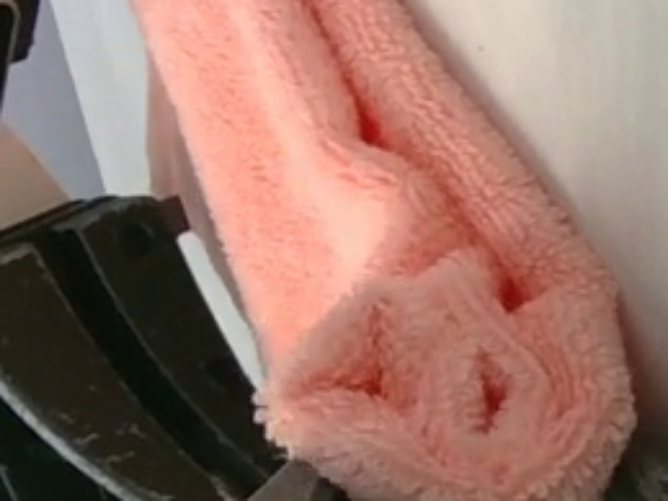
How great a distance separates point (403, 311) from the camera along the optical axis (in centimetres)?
14.0

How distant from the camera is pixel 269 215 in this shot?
0.583 ft

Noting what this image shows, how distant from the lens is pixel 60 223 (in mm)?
239

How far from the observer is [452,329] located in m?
0.139

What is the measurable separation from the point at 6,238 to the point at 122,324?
0.032 metres

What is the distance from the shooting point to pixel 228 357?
0.777 feet

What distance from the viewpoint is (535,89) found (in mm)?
140

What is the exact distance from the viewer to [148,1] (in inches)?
7.58

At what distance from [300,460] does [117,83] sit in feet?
1.293

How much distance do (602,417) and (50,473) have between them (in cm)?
12.9

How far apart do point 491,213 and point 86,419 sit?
10.2cm

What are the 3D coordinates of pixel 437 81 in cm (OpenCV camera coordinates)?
(1.5, -2.4, 15.9)

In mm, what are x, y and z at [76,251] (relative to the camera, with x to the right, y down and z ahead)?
(-50, 1, 232)

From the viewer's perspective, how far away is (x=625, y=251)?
13.0 centimetres

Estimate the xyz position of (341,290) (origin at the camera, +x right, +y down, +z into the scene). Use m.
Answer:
(0.002, 0.006, 0.164)

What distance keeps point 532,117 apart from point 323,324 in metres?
0.038

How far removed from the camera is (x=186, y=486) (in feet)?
0.695
